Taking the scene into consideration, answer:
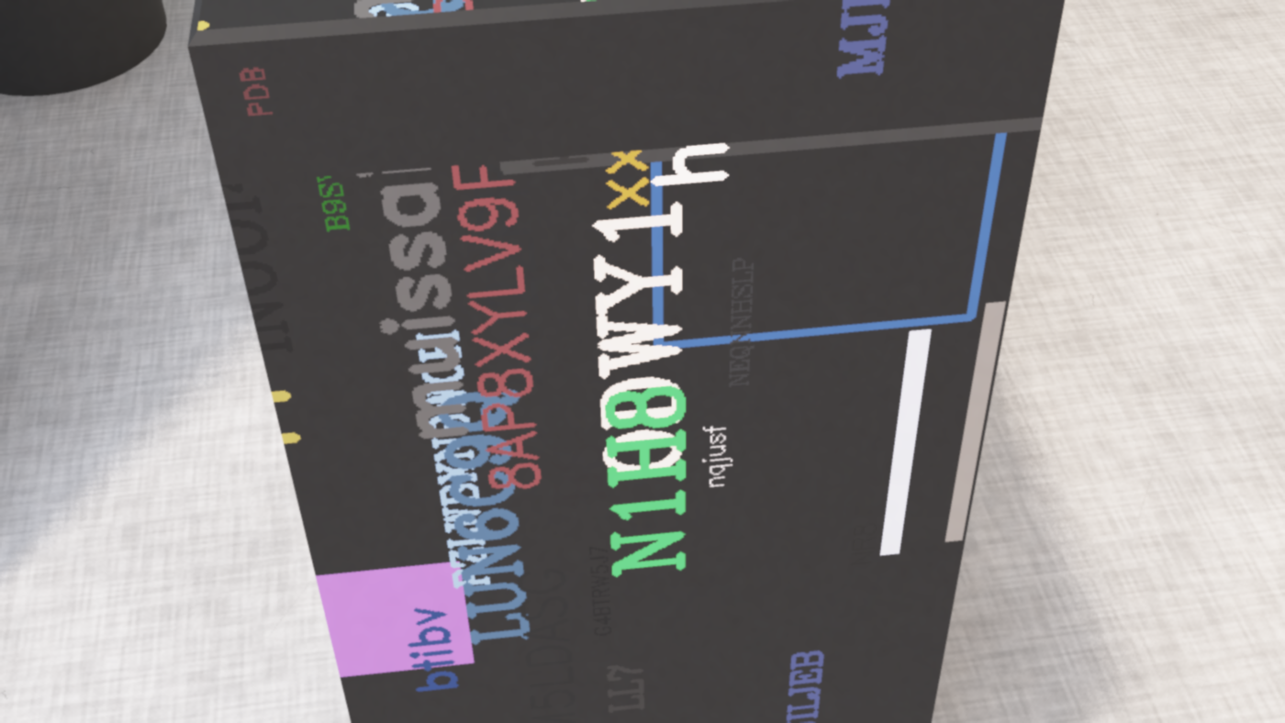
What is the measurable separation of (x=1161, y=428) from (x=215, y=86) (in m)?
0.264

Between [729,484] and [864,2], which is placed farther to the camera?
[729,484]

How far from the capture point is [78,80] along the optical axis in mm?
438

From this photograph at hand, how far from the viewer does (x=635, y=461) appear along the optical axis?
0.502 ft

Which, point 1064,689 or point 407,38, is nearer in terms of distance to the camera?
point 407,38

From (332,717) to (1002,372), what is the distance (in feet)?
0.527

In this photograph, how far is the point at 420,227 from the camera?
13.1 cm

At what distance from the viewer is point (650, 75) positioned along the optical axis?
0.124 m

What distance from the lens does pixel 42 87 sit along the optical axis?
43.6cm

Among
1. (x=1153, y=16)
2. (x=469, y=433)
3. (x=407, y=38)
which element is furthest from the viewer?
(x=1153, y=16)

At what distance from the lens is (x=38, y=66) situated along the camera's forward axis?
43.2 centimetres

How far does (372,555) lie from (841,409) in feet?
0.156

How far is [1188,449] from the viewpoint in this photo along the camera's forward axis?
1.101ft

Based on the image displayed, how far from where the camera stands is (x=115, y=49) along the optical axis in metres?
0.440

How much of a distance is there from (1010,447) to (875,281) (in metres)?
0.205

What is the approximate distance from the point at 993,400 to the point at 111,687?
18.7 cm

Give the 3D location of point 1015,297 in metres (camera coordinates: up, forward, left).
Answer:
(0.015, 0.371, -0.086)

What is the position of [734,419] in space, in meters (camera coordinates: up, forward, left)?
(-0.005, 0.151, -0.009)

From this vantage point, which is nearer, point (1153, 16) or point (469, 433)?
point (469, 433)

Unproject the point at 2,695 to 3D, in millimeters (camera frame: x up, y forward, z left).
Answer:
(-61, 295, 117)

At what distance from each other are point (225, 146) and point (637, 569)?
2.49 inches

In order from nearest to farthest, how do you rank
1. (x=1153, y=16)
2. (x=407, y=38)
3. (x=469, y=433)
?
(x=407, y=38), (x=469, y=433), (x=1153, y=16)

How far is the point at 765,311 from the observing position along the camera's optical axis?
142 mm
